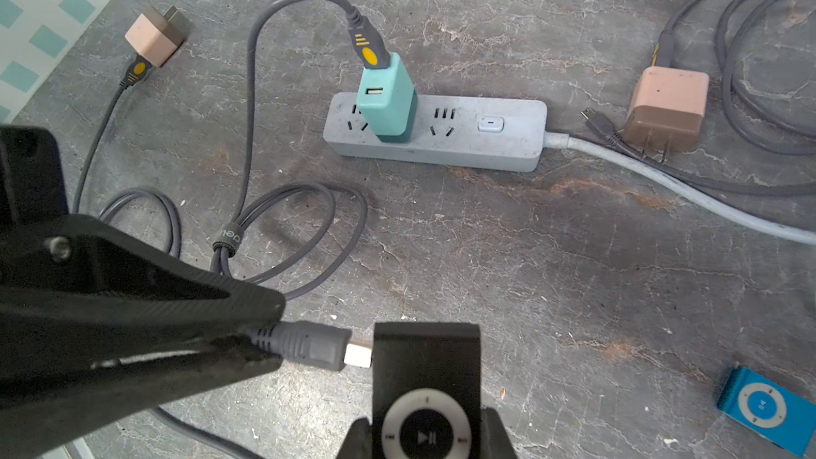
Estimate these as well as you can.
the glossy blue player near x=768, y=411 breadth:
0.029m
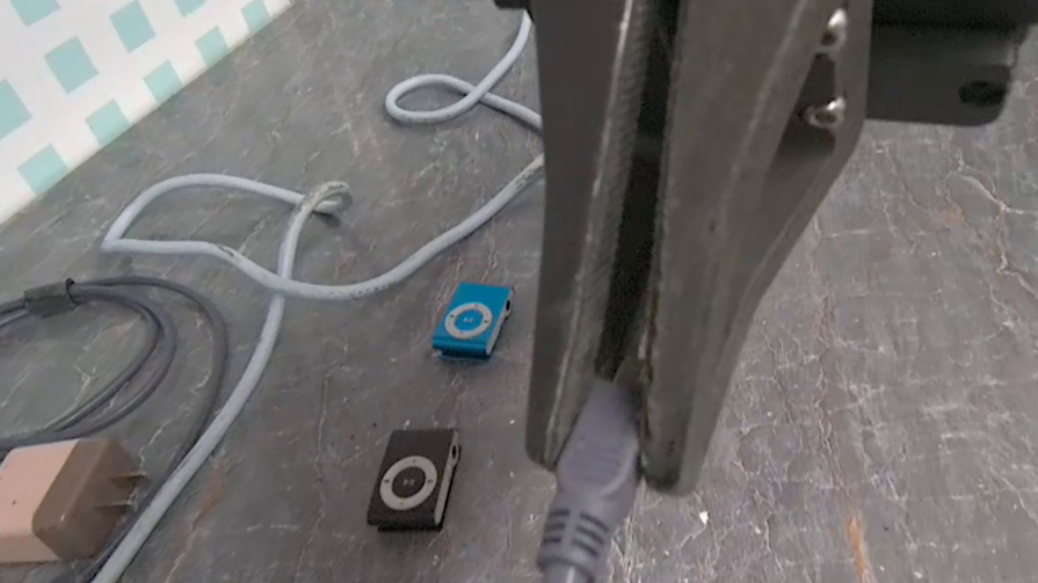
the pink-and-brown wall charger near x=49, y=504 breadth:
0.054m
